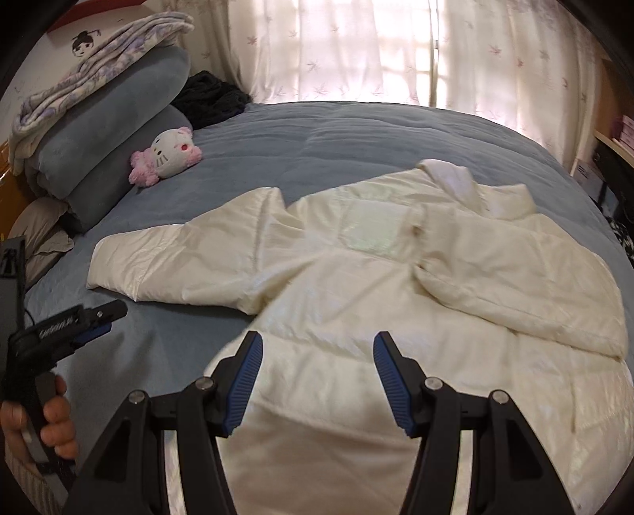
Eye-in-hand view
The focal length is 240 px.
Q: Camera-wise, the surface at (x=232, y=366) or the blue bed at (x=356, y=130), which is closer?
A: the surface at (x=232, y=366)
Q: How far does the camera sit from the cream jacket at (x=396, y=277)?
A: 24.1 cm
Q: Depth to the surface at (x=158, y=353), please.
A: 22.6 cm
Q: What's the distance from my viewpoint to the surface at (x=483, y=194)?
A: 31.6 cm
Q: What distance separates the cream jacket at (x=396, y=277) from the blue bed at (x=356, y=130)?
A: 52.9 cm
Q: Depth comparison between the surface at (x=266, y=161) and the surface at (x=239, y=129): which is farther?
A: the surface at (x=239, y=129)
